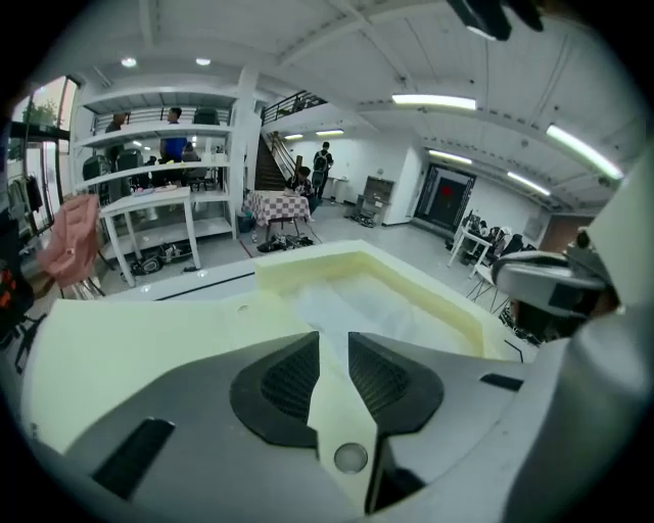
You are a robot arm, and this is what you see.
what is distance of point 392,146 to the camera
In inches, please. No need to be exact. Around 135 inches.
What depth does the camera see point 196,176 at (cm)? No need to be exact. Around 217 centimetres.
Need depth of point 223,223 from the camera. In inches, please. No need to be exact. Around 78 inches.
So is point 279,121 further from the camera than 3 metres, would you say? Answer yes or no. Yes.
